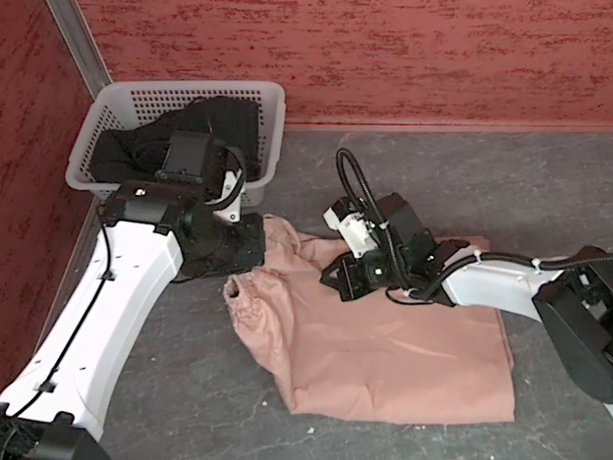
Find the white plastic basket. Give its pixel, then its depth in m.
(119, 106), 1.165 m
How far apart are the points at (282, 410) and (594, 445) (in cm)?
44.4
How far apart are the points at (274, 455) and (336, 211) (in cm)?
35.1
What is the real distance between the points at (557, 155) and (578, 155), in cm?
4.1
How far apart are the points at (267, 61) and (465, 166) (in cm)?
42.6
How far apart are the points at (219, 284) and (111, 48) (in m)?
0.617
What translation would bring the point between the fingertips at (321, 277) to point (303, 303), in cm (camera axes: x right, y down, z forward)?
-2.5, 3.7, -2.2
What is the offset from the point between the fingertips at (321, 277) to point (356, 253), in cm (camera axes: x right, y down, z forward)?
6.0, -4.6, -7.9
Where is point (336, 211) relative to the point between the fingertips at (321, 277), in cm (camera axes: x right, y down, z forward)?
2.8, -10.6, -5.2
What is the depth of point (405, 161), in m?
1.191
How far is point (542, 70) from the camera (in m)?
1.153
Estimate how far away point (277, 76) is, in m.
1.168
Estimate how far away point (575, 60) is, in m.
1.135
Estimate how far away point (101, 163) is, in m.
1.065
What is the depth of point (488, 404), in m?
0.854
